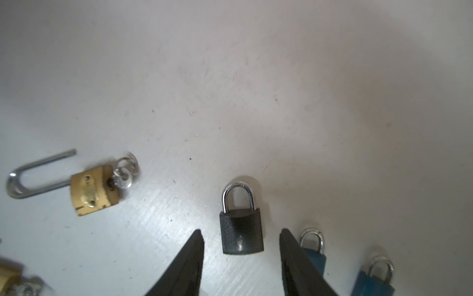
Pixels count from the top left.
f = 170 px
Would a leftward swipe starting at the small brass padlock at (96,185), as seen by the camera, head toward the dark padlock at (240,222)?
No.
If the camera were centred on the small brass padlock at (96,185) and should pan to centre the dark padlock at (240,222), which pan direction would be an error, left or right?
Left.
